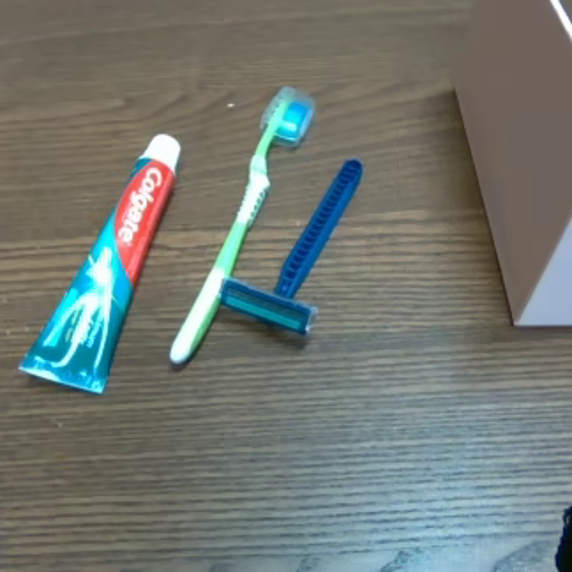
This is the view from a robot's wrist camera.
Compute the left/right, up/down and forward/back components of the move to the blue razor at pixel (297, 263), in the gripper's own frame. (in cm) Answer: 0.6 centimeters right, then 2.1 centimeters down, then 17.8 centimeters forward.
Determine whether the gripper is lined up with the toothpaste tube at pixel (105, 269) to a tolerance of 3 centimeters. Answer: No.
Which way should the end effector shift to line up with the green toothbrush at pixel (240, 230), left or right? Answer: Left.
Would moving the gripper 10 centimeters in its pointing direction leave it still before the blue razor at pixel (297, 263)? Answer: Yes.
